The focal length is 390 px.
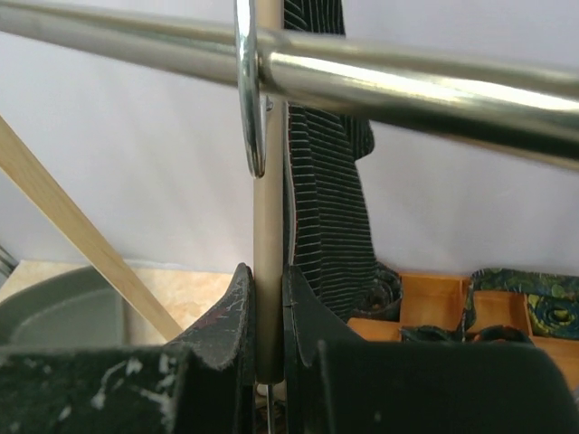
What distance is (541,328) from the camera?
0.514m

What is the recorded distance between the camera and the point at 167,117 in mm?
500

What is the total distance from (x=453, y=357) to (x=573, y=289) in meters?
0.622

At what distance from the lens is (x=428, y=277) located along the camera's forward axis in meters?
0.606

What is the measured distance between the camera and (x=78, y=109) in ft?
1.696

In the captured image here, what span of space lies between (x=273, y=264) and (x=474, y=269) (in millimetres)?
552

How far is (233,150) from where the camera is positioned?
516 mm

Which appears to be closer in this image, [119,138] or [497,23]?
[497,23]

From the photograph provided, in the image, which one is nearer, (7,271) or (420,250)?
(420,250)

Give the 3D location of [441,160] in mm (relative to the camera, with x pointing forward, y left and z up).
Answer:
(463, -179, 67)

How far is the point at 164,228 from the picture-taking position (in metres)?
0.686

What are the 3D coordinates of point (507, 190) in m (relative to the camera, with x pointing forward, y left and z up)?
(0.476, -0.265, 0.032)

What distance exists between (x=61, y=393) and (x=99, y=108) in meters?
0.553

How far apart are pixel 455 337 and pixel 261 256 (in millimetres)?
480

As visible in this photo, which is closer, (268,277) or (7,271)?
(268,277)

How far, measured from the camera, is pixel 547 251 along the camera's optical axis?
0.537 m

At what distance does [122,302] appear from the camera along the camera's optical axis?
0.676 metres
